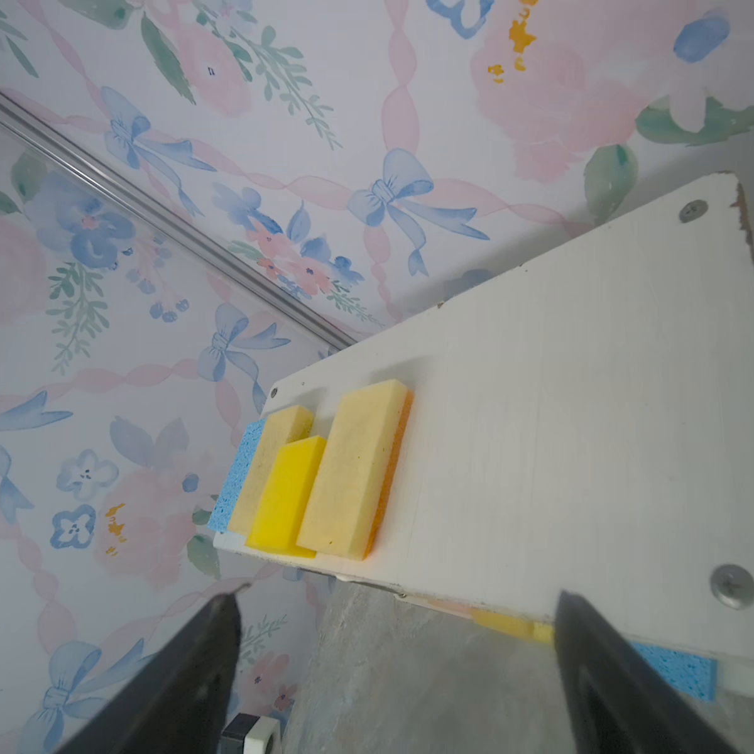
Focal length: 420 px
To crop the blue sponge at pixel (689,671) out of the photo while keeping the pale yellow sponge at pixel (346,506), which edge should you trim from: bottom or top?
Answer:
bottom
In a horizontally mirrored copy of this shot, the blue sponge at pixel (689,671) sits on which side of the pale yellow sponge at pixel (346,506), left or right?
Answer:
left
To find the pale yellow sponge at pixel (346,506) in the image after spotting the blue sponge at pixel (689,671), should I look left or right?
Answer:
left
